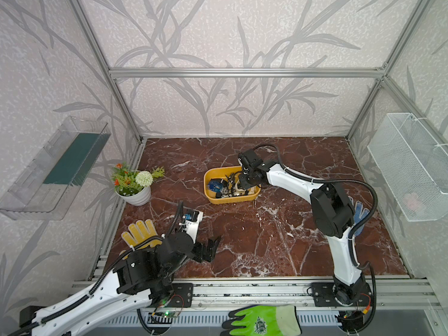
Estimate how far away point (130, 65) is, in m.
0.950
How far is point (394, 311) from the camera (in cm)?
74.0
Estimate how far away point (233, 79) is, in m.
1.009
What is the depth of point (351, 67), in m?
0.969
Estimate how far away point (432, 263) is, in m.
0.762
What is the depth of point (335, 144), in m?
1.196
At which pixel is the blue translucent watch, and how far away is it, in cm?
(216, 185), 97.4 cm
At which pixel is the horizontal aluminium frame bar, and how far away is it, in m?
(114, 73), 0.947 m
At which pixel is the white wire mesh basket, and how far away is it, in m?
(417, 183), 0.799 m
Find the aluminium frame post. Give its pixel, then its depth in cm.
(75, 1), 74.7 cm
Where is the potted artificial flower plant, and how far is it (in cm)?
(134, 188), 90.1 cm
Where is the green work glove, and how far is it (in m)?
(244, 321), 0.692 m
